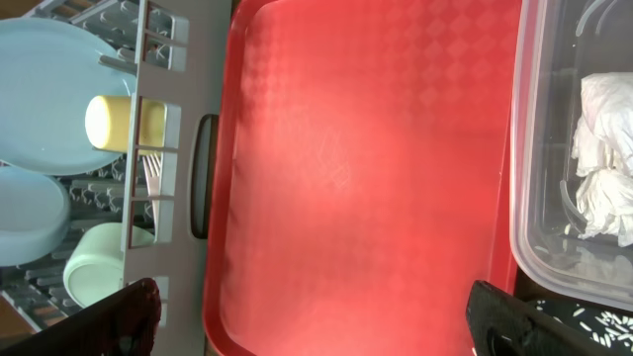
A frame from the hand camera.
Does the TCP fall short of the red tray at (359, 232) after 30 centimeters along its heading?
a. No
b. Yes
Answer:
a
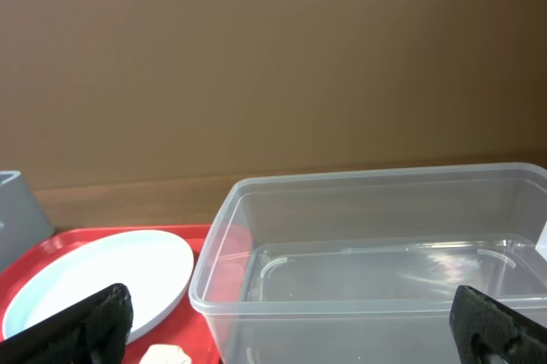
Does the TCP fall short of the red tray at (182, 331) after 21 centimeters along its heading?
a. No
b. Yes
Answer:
a
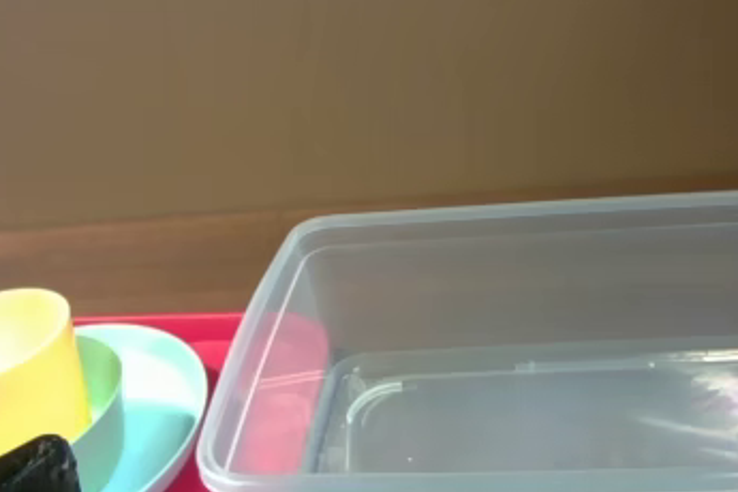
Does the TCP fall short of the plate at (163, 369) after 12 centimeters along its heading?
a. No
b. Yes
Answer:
b
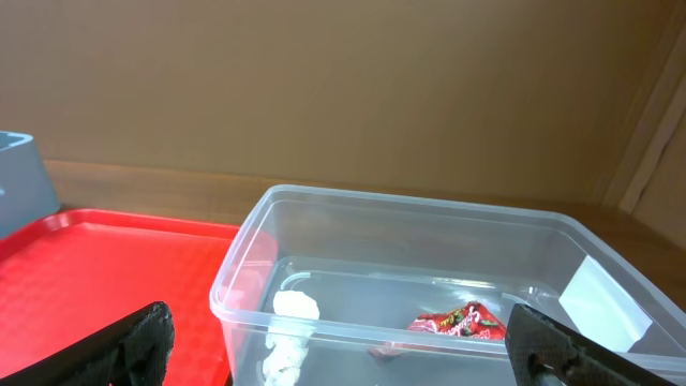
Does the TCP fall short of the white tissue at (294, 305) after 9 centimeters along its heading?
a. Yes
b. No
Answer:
a
